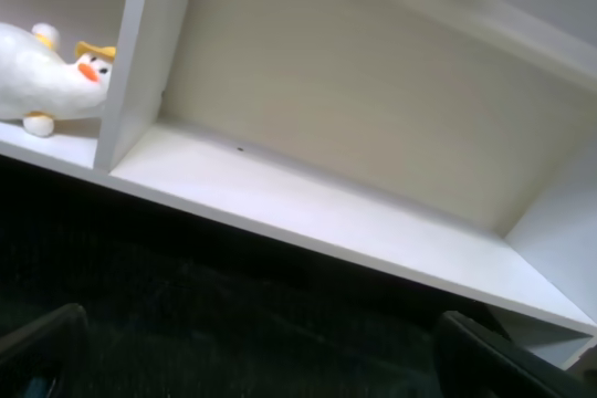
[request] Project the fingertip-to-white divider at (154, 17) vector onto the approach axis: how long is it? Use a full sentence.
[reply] Along the tool axis, the white divider at (154, 17) sits beyond the tool tip by 24.4 centimetres.
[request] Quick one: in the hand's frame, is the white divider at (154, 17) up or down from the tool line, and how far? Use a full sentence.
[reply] In the gripper frame, the vertical correction needed to align with the white divider at (154, 17) is 6.8 centimetres up.
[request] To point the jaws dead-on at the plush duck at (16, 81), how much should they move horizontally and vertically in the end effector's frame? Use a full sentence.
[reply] The sideways and vertical offset from the gripper's axis to the plush duck at (16, 81) is 20.4 centimetres to the left and 2.2 centimetres up.
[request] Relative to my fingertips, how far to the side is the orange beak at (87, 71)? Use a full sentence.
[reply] To line the gripper up with the orange beak at (87, 71), it needs to move 15.2 centimetres to the left.
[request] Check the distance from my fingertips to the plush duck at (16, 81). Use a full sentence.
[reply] Distance from the claw tips to the plush duck at (16, 81) is estimated at 30.6 centimetres.
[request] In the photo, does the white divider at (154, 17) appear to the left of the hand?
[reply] Yes
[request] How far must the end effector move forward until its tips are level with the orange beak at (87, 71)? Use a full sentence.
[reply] Depth-wise, along the approach, the orange beak at (87, 71) lies in front of the fingers by 24.7 centimetres.
